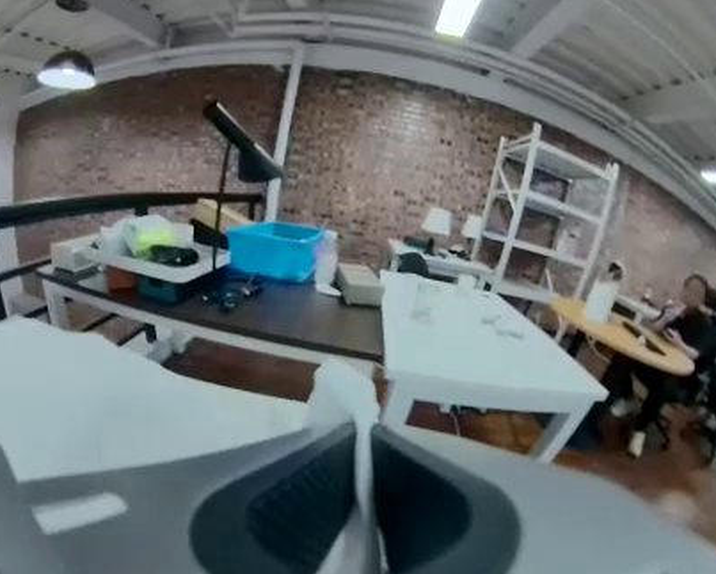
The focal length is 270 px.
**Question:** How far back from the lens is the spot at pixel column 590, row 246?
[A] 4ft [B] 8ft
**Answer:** B

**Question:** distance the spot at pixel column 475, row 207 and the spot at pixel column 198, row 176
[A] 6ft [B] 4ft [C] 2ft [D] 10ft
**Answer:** D

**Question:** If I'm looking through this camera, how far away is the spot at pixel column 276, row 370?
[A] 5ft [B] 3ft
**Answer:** A

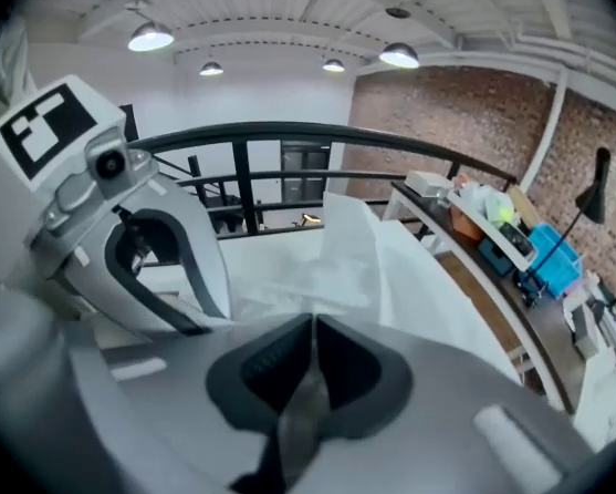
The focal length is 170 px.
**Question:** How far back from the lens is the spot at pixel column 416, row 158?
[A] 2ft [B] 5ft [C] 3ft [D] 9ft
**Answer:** D

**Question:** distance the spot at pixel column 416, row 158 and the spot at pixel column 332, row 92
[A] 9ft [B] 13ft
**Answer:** B

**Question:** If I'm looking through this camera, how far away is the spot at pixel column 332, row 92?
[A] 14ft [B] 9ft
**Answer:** A

